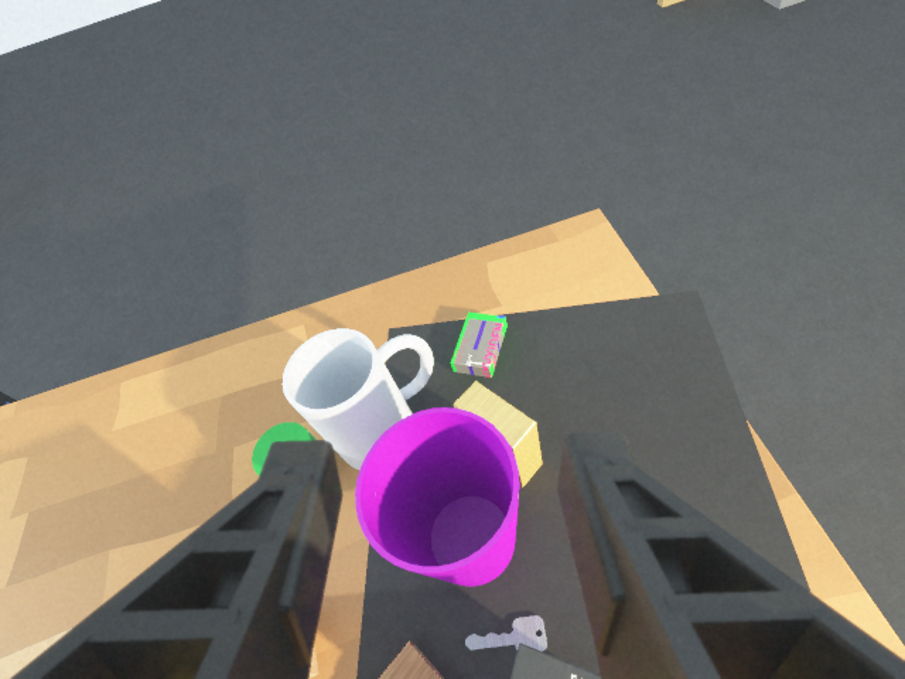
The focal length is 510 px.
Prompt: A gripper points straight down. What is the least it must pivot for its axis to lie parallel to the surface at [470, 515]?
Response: 90 deg

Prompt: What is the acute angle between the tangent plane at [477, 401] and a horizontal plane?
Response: 0 deg

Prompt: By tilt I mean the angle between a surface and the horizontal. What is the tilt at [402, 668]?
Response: 0 deg

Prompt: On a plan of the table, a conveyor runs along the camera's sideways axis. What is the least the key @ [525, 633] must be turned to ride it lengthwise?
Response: 5 deg

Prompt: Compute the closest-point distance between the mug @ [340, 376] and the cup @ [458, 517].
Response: 4 cm

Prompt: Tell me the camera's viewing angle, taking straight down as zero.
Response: 37 deg

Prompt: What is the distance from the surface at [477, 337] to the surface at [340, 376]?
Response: 12 cm

